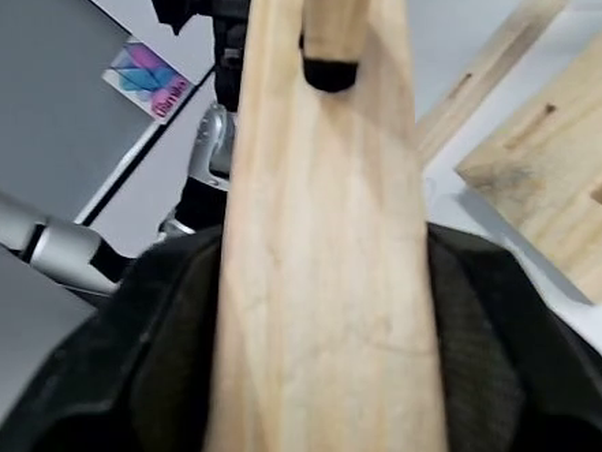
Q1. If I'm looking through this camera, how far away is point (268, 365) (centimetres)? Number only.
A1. 7.2

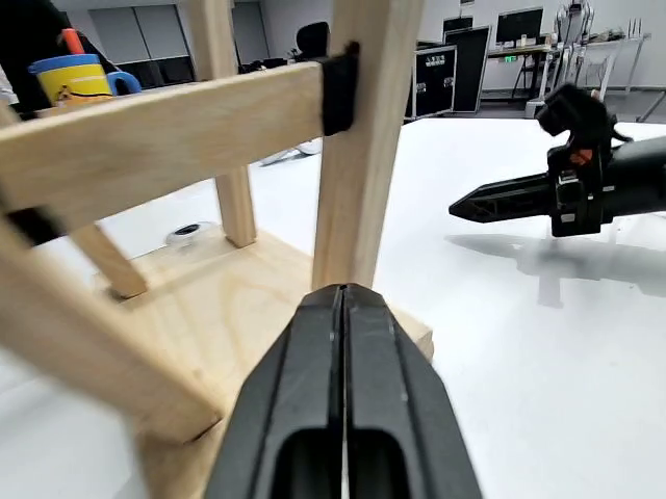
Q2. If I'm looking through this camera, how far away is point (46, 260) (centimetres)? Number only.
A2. 7.8

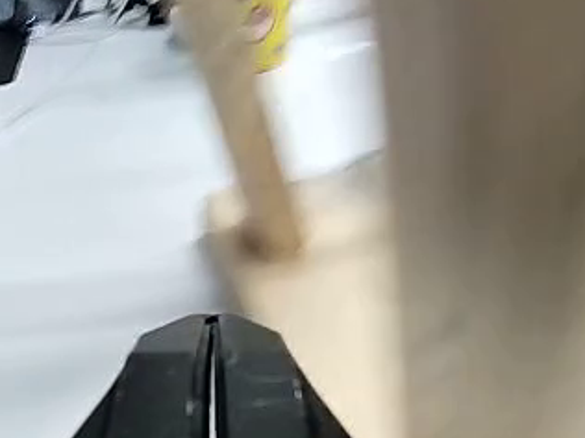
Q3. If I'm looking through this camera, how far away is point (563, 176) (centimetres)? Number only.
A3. 7.2

